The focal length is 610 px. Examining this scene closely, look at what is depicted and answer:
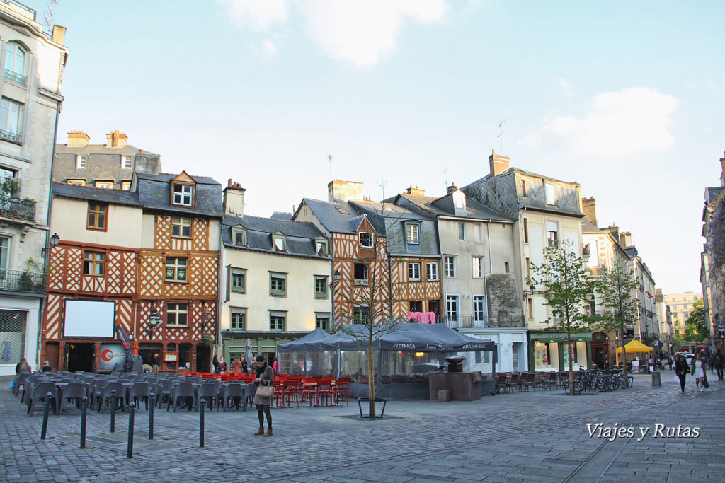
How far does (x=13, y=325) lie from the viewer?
23.3m

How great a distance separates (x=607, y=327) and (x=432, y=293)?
9822 millimetres

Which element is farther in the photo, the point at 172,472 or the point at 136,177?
the point at 136,177

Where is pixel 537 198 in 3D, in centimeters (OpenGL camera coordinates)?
(1147, 283, -3991)

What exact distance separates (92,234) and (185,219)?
4422mm

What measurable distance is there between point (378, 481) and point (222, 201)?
25855 millimetres

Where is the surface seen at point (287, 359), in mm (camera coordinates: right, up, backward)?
(-3036, -4806, -24781)

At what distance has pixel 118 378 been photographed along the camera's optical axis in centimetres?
1655

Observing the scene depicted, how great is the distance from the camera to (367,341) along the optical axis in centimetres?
1898

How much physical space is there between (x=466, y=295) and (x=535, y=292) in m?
4.76

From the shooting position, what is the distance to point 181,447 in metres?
9.27

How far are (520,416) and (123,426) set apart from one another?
8.81 m

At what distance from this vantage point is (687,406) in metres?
16.0

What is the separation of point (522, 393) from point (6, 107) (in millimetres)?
22553

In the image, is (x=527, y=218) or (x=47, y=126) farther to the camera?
(x=527, y=218)

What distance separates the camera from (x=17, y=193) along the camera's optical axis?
23562 millimetres

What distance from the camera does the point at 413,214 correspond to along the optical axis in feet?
123

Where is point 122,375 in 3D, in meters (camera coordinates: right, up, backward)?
(-6.77, -3.80, -17.22)

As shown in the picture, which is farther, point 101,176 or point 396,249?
point 101,176

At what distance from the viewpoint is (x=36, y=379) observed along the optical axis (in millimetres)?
14984

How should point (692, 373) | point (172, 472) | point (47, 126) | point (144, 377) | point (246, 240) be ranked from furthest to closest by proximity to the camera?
1. point (692, 373)
2. point (246, 240)
3. point (47, 126)
4. point (144, 377)
5. point (172, 472)

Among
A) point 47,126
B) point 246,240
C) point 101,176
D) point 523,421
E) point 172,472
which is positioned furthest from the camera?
point 101,176

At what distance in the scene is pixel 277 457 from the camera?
8539mm
